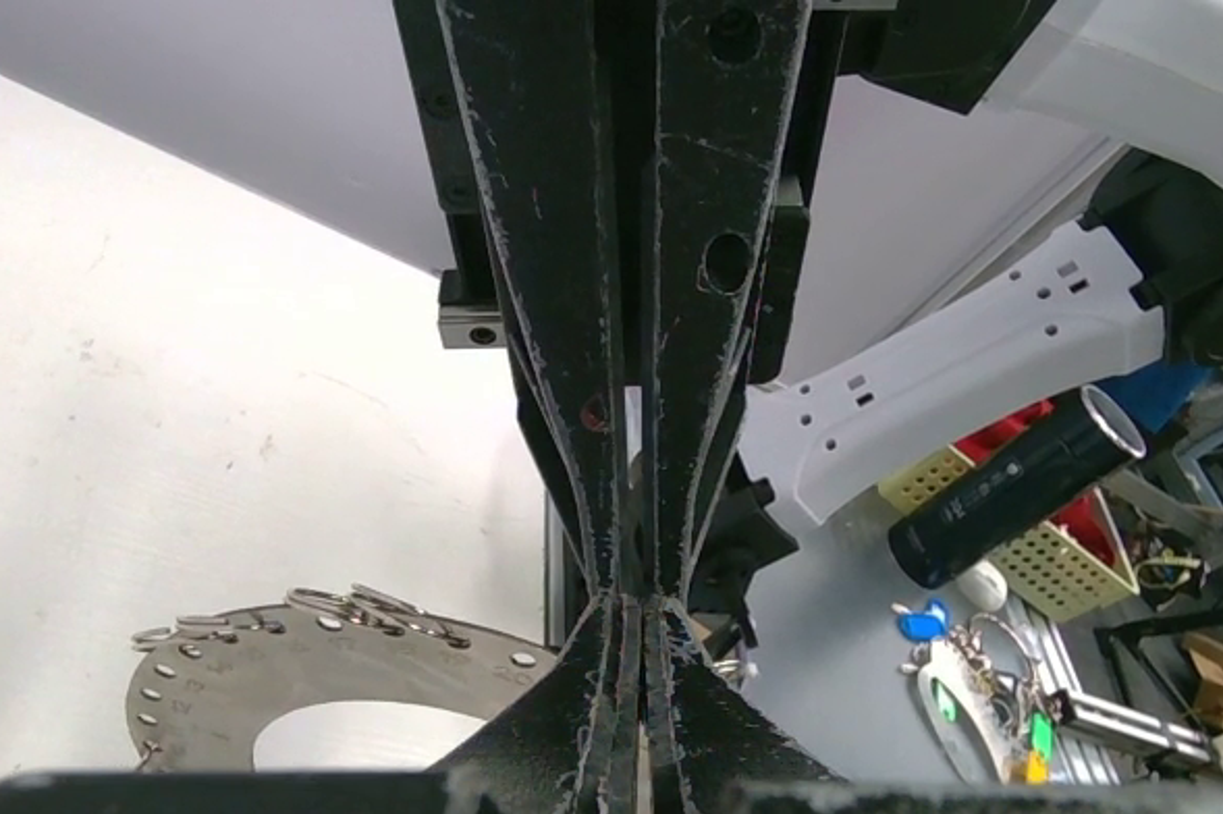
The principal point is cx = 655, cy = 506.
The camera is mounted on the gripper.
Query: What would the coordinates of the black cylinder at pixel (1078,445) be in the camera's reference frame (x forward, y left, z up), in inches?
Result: 26.7, -12.6, 1.8
